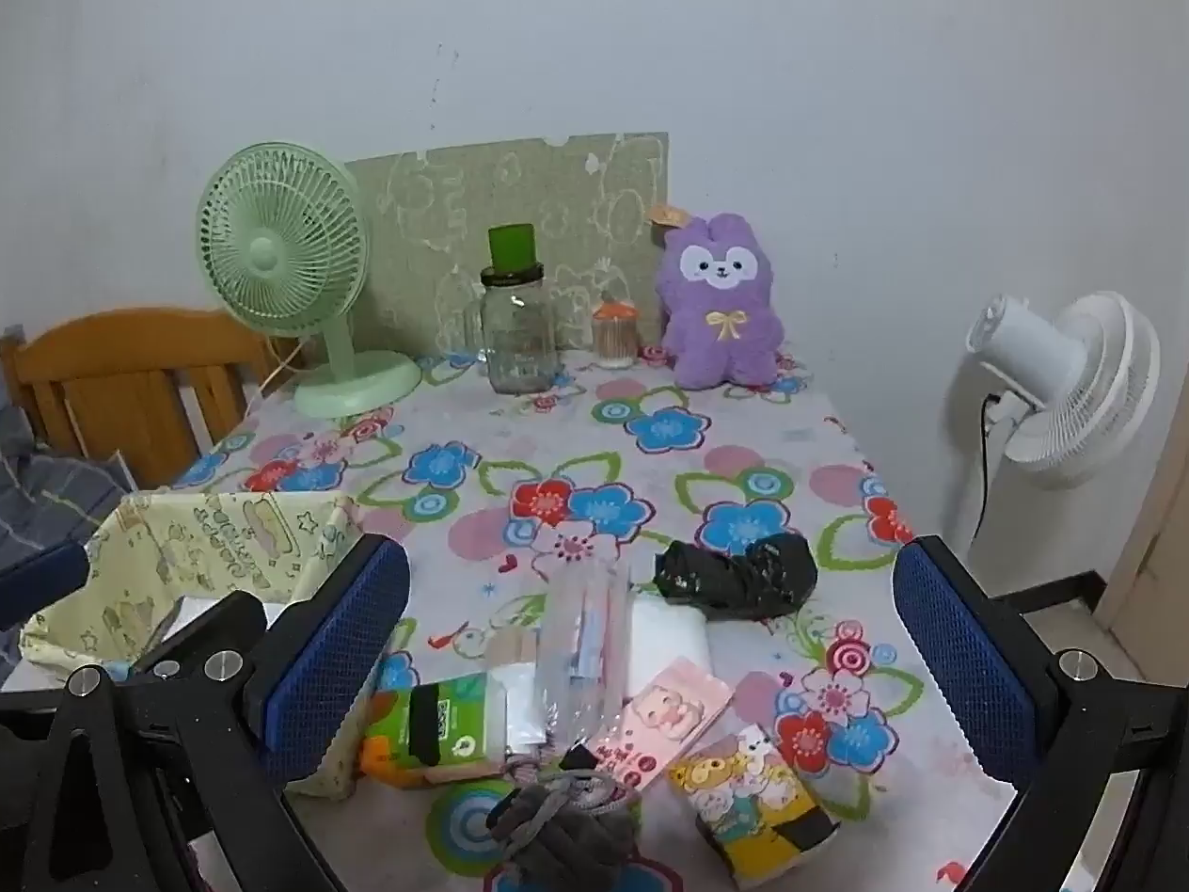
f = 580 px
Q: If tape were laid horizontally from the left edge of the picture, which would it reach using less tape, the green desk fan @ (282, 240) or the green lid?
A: the green desk fan
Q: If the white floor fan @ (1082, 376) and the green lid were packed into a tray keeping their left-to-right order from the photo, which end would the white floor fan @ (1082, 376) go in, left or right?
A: right
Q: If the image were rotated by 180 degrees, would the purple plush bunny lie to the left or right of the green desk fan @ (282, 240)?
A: left
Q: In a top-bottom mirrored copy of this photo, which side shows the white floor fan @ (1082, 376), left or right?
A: right
